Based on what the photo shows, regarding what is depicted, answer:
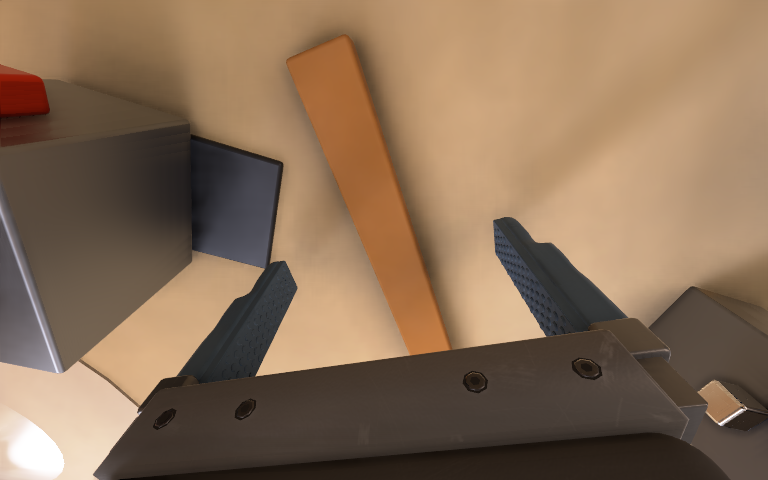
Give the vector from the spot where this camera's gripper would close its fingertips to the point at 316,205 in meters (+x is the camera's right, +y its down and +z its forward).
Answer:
(-0.040, -0.028, 0.007)

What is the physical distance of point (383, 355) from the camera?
0.217 metres

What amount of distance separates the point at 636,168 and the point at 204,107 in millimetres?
219

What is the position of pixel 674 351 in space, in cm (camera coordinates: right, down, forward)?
(18.2, 7.0, 17.9)

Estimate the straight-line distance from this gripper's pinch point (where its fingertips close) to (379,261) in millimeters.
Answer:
7

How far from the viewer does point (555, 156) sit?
14.6 cm

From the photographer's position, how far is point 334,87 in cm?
11.9

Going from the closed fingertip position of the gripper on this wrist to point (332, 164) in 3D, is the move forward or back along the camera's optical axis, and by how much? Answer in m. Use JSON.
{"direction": "back", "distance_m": 0.020}

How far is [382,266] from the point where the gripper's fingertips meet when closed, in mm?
9

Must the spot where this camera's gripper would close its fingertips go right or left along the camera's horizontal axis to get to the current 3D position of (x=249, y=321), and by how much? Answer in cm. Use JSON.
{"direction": "left", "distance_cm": 5.8}

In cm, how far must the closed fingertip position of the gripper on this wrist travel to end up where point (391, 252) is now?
0.3

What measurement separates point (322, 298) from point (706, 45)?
0.749 ft

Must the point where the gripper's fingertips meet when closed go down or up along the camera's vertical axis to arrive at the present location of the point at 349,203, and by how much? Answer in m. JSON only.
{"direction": "up", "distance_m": 0.027}

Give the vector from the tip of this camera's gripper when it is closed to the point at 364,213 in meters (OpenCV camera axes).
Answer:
(-0.012, -0.022, -0.009)

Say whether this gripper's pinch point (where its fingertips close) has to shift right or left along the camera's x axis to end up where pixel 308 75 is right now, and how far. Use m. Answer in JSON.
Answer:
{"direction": "left", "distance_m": 0.033}

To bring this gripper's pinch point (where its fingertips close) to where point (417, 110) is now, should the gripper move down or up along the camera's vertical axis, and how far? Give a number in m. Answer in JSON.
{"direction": "up", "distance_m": 0.071}

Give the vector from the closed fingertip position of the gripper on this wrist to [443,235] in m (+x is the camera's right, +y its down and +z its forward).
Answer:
(0.033, -0.011, 0.014)

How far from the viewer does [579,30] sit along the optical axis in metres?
0.121

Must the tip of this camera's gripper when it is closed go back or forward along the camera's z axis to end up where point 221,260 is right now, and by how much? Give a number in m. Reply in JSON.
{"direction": "forward", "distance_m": 0.026}

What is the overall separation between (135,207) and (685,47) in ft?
0.797
